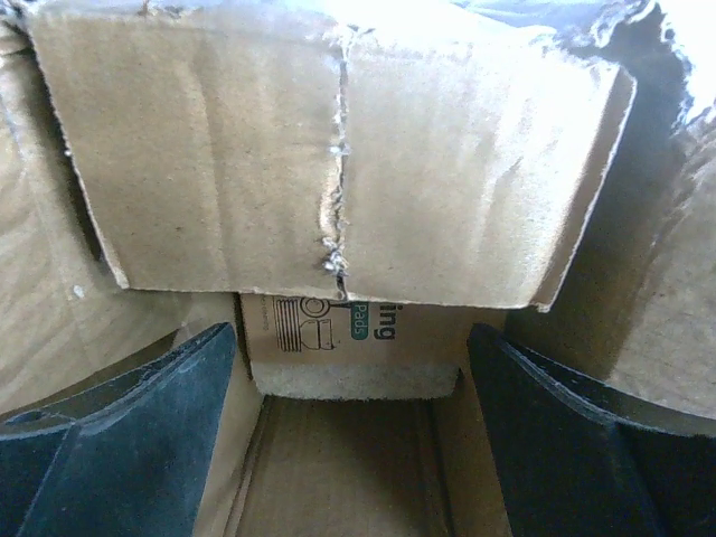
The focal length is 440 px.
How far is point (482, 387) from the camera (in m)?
0.132
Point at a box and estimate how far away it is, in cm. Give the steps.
Location: (282, 150)
Opposite edges: (64, 133), (609, 162)
Span in pixels = √((609 − 64)² + (162 − 133)²) = 546 px
Real span ≈ 10.1 cm
Depth = focal length × real span ÷ span in pixels = 440 × 10.1 ÷ 546 = 8.1 cm
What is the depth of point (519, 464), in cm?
10.3
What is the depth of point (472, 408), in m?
0.167
